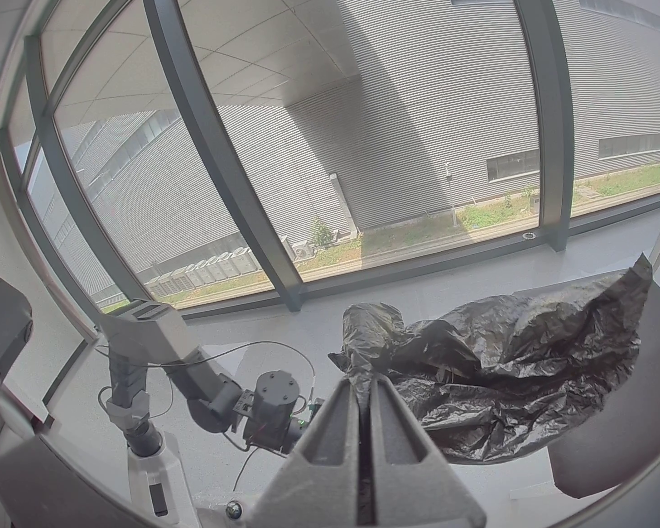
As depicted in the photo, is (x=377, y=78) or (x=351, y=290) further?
(x=351, y=290)

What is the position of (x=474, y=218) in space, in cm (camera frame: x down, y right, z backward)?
(-21.2, 67.9, -96.0)

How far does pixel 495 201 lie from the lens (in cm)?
88.5

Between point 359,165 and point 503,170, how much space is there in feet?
2.091

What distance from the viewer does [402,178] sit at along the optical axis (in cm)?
93.9

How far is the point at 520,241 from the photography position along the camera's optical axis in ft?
2.947

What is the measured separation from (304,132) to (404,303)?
2.889ft

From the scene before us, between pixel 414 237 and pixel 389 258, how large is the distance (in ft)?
0.581

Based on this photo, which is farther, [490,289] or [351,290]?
[351,290]

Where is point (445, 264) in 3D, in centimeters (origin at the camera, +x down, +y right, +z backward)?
(0.5, 56.4, -106.0)

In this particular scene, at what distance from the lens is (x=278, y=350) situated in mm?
1115

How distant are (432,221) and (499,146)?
1.490ft

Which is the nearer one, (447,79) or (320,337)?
(447,79)

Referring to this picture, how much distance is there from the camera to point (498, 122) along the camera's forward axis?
686mm

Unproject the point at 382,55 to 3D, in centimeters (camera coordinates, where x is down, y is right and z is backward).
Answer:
(-76.9, 17.5, -66.3)

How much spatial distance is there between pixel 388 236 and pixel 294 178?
20.90 inches

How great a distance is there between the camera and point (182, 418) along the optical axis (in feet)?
3.086

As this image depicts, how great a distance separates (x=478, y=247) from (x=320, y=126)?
92.6 cm

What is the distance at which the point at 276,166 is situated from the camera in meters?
1.027

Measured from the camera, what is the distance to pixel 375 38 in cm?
62.9

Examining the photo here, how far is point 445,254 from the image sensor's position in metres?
1.074
